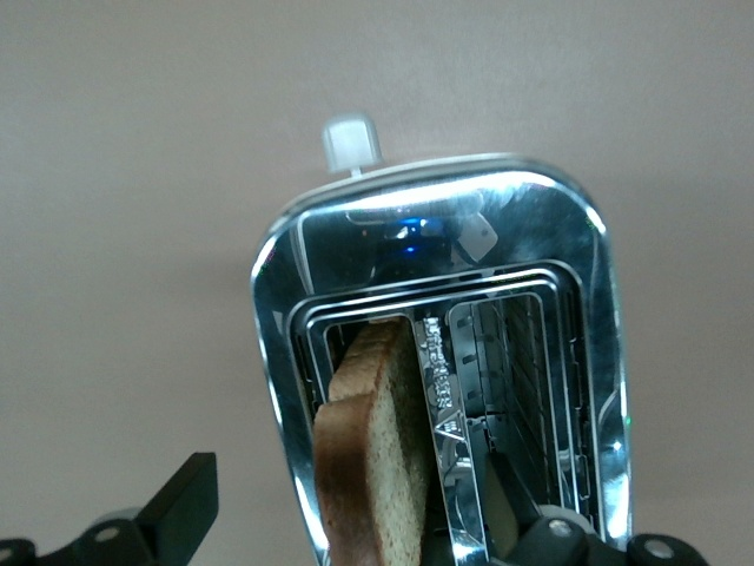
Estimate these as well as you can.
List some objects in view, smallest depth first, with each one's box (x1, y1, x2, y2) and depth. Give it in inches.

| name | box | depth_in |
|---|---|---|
| brown bread slice | [315, 320, 435, 566] | 6.6 |
| silver metal toaster | [251, 154, 631, 566] | 7.0 |

